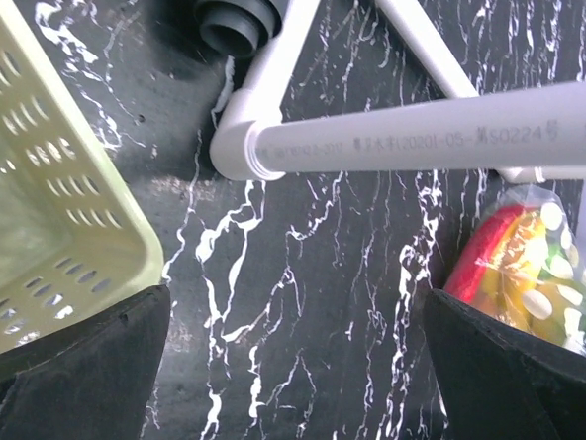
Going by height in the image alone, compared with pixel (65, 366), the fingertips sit higher.
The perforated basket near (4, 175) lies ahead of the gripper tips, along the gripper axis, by 62 mm.
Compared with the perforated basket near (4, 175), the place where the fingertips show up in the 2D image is lower.
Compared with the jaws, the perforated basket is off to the left.
